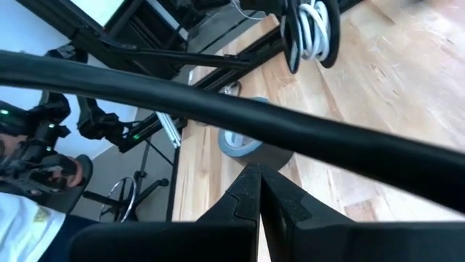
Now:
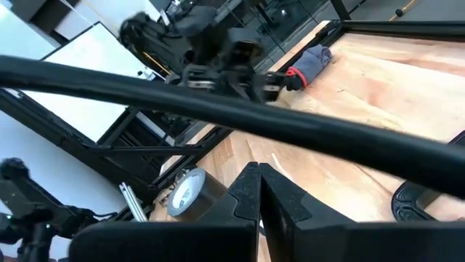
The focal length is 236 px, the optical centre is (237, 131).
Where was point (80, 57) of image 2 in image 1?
out of view
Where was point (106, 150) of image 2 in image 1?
[131, 51]
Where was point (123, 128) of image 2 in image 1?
[131, 13]
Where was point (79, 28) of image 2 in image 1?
out of view
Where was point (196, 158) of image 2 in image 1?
[239, 73]
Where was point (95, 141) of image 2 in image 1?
[102, 25]
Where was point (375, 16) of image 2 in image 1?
out of view
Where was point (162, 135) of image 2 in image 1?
[175, 25]
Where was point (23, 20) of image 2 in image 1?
out of view
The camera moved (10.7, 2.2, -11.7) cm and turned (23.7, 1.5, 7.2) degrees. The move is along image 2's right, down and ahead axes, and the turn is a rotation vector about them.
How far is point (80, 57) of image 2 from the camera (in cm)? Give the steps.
Match in image 1: out of view, so can't triangulate
Estimated depth ~ 248.4 cm
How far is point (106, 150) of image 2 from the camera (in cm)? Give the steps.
Match in image 1: (131, 51)
Lens distortion: small
With the camera's turn undone = (131, 51) rotated by (-23.7, -1.5, -7.2) degrees = (125, 165)
Disparity in x = 125 - 106 = 19 px
Pixels from centre = 125 - 237 = -112 px
Depth = (focal length * move right - pixels from centre * move ahead) / disparity = (236 * 10.7 - (-112) * (-11.7)) / 19 = (2525.2 - 1310.4) / 19 = 1214.8 / 19 = 63.9 cm
